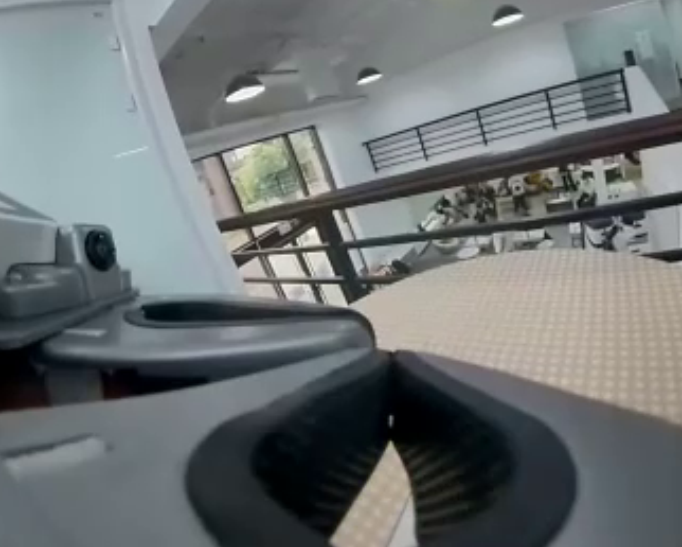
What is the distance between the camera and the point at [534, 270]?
~0.66 meters

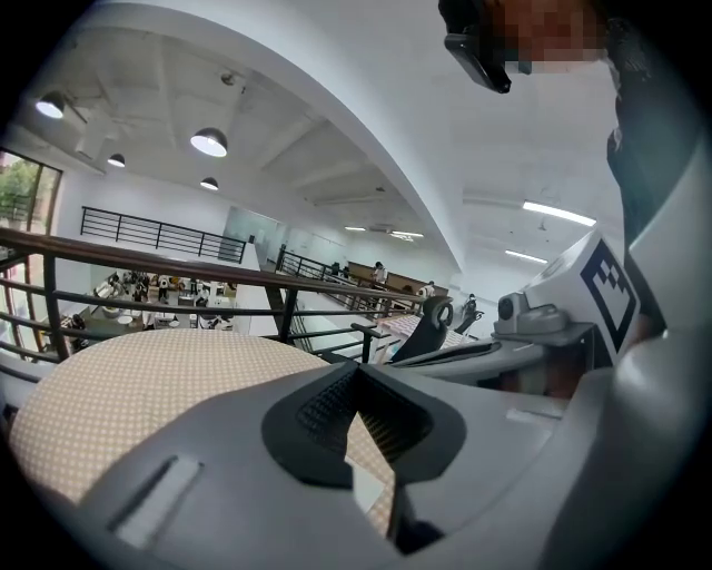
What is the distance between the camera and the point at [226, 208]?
~5.02 meters

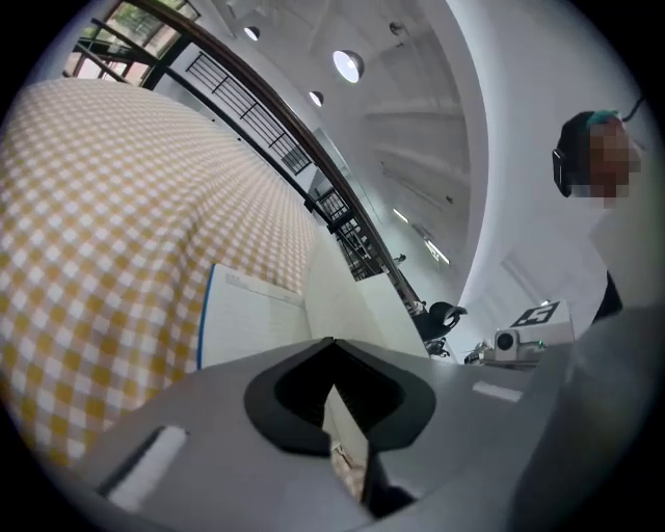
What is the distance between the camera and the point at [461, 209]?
~3.51 meters

